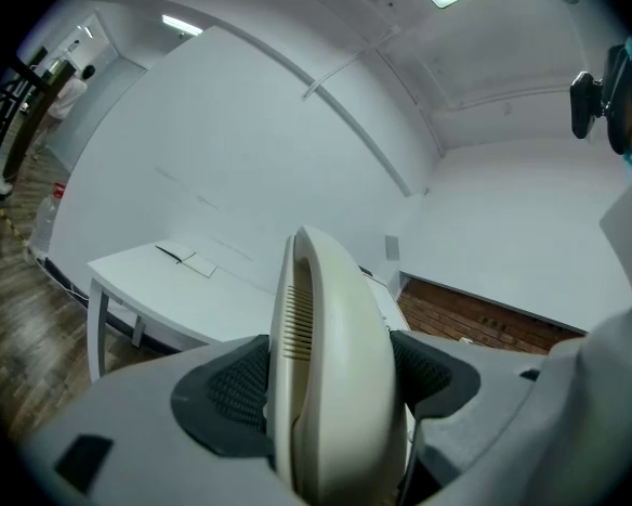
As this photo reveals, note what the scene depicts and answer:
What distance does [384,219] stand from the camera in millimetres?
1369

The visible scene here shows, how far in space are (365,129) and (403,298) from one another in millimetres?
1476

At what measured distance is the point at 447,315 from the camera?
36.94 inches

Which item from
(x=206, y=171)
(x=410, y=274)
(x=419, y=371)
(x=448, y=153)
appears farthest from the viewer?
(x=448, y=153)

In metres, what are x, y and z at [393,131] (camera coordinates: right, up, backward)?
(0.676, 1.102, -1.182)

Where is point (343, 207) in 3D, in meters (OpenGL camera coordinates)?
(0.203, 0.341, -1.184)

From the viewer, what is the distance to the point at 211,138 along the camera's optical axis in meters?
0.768

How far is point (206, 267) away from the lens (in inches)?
30.87

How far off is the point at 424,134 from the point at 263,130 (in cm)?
166.7

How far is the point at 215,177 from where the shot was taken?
826 mm

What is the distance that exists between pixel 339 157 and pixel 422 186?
3.303ft

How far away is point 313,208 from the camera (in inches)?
42.99

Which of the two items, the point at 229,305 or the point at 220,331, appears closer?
the point at 220,331

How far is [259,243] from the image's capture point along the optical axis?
98.8 centimetres

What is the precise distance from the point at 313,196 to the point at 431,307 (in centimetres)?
123.5

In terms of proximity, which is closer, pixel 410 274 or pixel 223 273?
pixel 223 273

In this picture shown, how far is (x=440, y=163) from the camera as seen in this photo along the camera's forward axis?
147.9 cm

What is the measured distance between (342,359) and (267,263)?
102.0cm

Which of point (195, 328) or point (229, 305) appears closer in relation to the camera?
point (195, 328)

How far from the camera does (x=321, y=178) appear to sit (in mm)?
1080

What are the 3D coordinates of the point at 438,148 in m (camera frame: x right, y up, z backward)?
(1.445, 1.266, -1.460)

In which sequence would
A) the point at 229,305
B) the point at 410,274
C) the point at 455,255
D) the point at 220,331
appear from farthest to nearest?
the point at 410,274
the point at 455,255
the point at 229,305
the point at 220,331

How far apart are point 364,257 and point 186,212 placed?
128.8 cm
